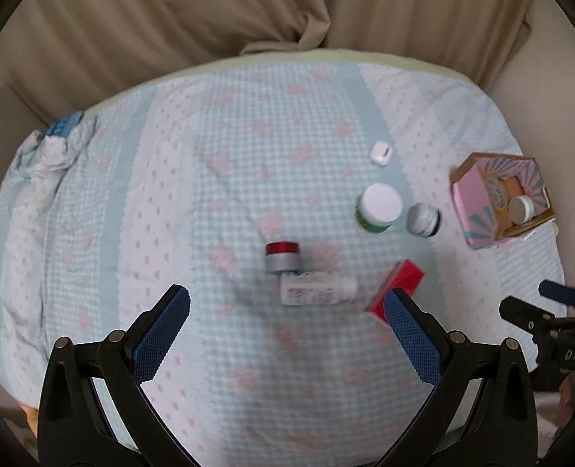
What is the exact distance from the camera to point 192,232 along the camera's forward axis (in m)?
0.375

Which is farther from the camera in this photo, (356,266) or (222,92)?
(222,92)

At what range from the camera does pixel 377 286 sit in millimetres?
342

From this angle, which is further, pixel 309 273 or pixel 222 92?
pixel 222 92

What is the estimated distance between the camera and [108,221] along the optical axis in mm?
387

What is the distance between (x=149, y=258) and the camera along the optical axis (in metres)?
0.358

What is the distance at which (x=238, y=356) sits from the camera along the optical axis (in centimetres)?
30.9

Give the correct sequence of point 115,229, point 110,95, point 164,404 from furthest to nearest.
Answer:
point 110,95 → point 115,229 → point 164,404

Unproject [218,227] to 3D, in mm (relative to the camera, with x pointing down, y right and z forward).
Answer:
(-9, -117, 377)

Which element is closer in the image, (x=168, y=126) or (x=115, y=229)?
(x=115, y=229)

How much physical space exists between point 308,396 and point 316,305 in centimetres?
15.0

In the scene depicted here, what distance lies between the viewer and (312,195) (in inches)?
15.51

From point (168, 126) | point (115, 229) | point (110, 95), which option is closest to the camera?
point (115, 229)

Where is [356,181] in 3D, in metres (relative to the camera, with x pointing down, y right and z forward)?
(-0.096, 0.126, 0.403)

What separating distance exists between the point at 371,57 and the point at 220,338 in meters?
0.847

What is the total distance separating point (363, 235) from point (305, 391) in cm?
26.7

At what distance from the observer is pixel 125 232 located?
14.85 inches

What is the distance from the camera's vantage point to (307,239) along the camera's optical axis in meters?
0.369

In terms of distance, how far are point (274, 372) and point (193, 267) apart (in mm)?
209

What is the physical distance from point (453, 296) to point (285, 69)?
0.662 m

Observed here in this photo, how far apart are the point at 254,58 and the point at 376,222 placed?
23.76 inches

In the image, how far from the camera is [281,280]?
31.9cm

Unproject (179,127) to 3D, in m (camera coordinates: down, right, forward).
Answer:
(-0.245, -0.253, 0.459)
